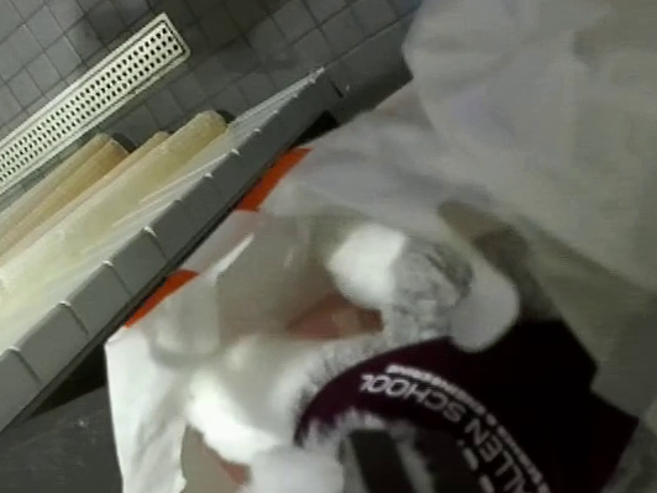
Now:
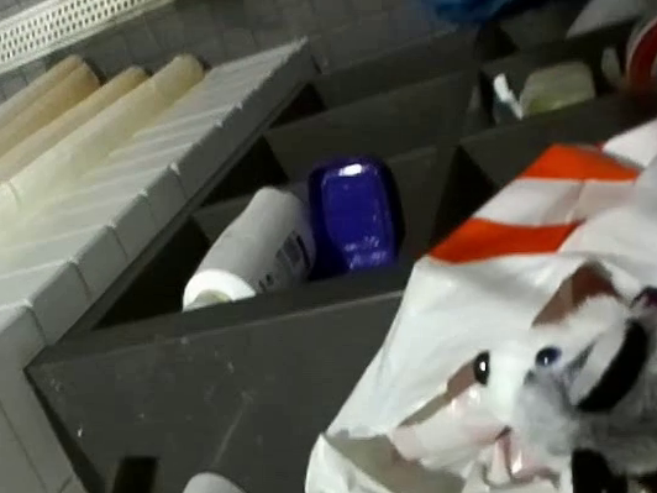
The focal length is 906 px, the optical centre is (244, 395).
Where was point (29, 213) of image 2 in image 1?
[15, 301]
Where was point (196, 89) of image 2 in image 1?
[215, 141]
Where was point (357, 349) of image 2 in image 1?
hidden
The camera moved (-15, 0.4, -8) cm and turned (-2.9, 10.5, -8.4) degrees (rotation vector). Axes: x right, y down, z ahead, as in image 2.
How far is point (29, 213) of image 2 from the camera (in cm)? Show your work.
Match in image 1: (15, 301)
Lens distortion: small
Corrected for the turn = (15, 301) rotated by (2.9, -10.5, 8.4) degrees = (-153, 199)
Disparity in x = -153 − 29 = -182 px
Pixels from centre = -153 − 244 = -397 px
Depth = (focal length × move right − pixels from centre × move ahead) / disparity = (906 × (-15) − (-397) × (-8)) / (-182) = (-13590 − 3176) / (-182) = -16766 / (-182) = 92.1 cm
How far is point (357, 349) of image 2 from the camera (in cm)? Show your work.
Match in image 1: hidden, so can't triangulate
Estimated depth ≈ 54.5 cm
